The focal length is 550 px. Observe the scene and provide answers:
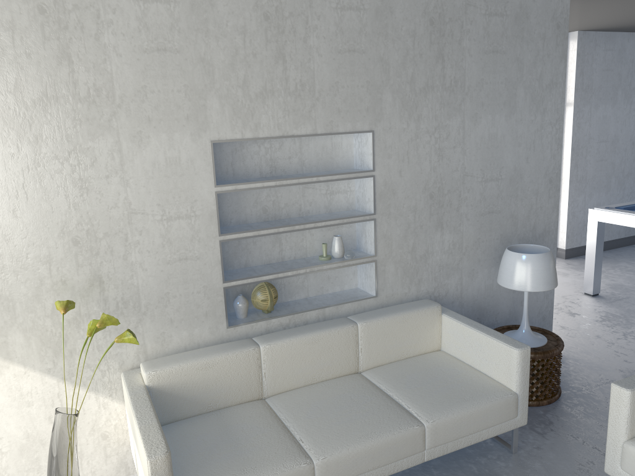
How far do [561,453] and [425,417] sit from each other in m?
0.86

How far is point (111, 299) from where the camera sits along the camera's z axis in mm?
2636

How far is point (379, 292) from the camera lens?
3309 millimetres

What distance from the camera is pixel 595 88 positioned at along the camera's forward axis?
608 centimetres

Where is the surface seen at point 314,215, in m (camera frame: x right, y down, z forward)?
(-0.02, -0.13, 3.23)

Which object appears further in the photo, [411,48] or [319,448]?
[411,48]

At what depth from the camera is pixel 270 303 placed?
10.0ft

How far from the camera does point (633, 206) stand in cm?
502

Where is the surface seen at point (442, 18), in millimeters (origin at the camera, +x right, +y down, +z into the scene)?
(716, -1260, 3152)

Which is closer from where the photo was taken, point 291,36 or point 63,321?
point 63,321

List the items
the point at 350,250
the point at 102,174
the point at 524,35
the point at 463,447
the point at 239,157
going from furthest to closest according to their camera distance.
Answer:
the point at 524,35 > the point at 350,250 > the point at 239,157 > the point at 463,447 > the point at 102,174

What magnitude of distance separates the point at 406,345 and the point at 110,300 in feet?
5.33

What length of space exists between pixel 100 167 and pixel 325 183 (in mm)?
1280

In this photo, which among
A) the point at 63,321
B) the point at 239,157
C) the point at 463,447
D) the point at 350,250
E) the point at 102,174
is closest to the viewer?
the point at 63,321

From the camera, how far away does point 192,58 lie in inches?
102

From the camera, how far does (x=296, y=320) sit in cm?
310

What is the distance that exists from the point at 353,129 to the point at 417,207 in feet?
2.12

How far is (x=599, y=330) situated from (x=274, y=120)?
10.5ft

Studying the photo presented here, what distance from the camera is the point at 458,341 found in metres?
3.14

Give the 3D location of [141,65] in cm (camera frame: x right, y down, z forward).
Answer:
(-80, -79, 250)

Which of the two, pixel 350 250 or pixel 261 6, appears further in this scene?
pixel 350 250

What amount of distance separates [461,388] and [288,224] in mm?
1251

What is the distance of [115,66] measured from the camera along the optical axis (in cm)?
246
